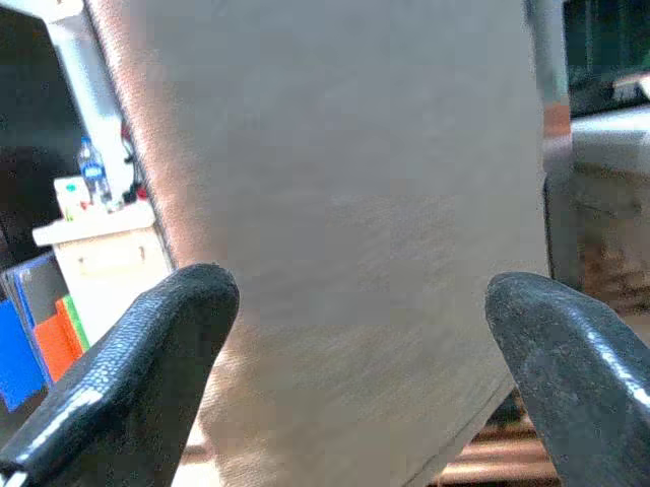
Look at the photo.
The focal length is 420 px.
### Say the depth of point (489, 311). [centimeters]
10.2

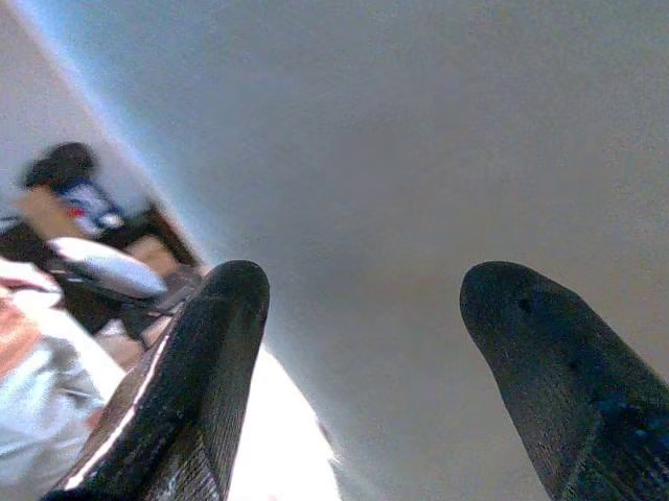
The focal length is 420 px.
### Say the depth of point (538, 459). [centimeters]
7.3

